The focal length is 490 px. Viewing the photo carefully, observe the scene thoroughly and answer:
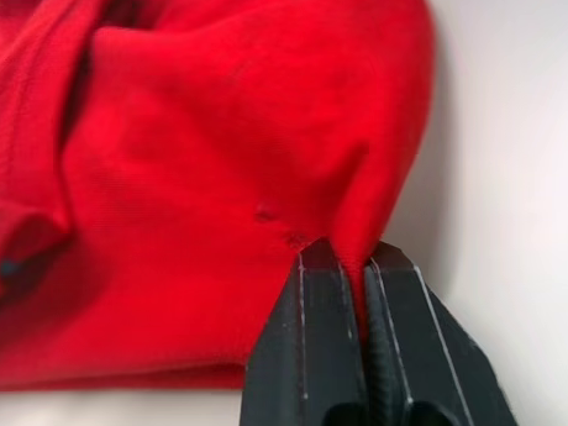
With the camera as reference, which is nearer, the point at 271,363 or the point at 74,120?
the point at 271,363

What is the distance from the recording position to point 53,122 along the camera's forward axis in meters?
0.155

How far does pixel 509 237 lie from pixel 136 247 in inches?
3.70

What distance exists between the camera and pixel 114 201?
13.7cm

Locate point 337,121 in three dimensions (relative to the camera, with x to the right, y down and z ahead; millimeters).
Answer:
(11, -19, 102)

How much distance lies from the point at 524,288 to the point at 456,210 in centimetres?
2.4

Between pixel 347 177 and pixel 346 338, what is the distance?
40mm

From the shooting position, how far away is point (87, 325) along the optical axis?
5.15 inches

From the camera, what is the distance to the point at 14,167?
152 mm

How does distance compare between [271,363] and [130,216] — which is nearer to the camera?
[271,363]

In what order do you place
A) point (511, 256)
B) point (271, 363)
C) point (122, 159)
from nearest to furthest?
1. point (271, 363)
2. point (511, 256)
3. point (122, 159)

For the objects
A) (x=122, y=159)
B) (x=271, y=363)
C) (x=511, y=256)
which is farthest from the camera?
(x=122, y=159)

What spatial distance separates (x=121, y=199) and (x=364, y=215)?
7.9cm

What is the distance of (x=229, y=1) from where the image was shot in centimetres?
16.8

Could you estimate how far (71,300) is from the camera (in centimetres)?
13.8

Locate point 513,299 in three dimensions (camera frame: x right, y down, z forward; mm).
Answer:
(45, 17, 95)

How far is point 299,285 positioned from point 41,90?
13.4 cm

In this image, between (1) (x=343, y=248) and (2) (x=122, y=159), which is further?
(2) (x=122, y=159)

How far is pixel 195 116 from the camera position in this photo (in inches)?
4.98

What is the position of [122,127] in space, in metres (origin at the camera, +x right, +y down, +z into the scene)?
(-0.046, -0.025, 0.141)

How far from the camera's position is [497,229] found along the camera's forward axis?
0.340ft

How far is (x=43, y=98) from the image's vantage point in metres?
0.161
